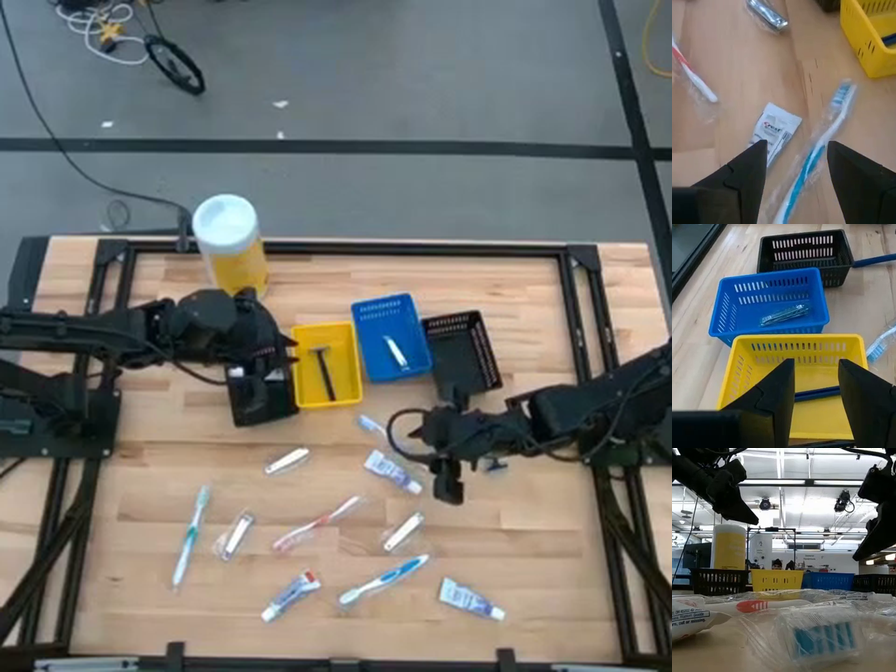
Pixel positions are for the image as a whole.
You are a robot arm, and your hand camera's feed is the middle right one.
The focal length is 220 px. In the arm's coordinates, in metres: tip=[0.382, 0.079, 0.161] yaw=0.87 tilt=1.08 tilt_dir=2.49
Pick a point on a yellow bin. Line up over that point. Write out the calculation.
Yellow bin: pixel (803, 380)
Going straight down, the gripper lands at: (821, 437)
Offset right in the image: about -0.018 m
Offset up in the image: about 0.083 m
Image right, in the arm's axes = (cos(yaw), sin(yaw)) = (cos(0.87), sin(0.87)) = (0.645, 0.764)
Image up, in the arm's axes = (-sin(yaw), cos(yaw)) = (-0.764, 0.645)
Move = offset right * image right + offset up * image up = -0.018 * (0.645, 0.764) + 0.083 * (-0.764, 0.645) = (-0.075, 0.040) m
Target = tip + move = (0.382, 0.079) + (-0.075, 0.040) = (0.307, 0.119) m
Distance to move = sqrt((-0.075)^2 + 0.040^2) = 0.085 m
Lined up already (within 0.02 m)? 0.085 >= 0.02, so no
